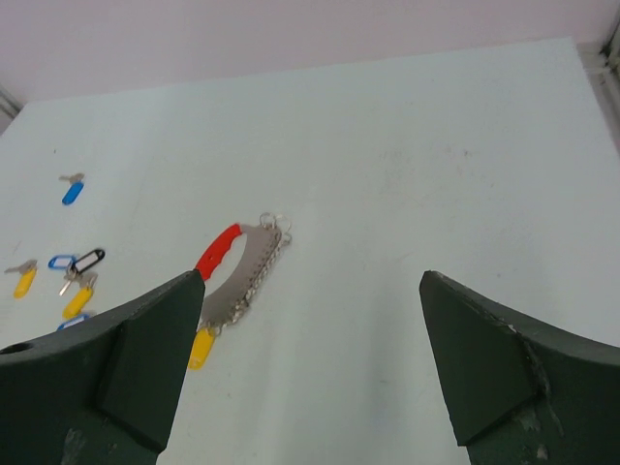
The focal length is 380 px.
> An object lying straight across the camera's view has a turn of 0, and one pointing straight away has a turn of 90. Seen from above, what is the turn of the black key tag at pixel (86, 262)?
35°.
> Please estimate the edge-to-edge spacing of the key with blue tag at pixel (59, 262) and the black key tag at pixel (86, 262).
1.3 cm.
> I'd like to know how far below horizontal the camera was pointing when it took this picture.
55°.
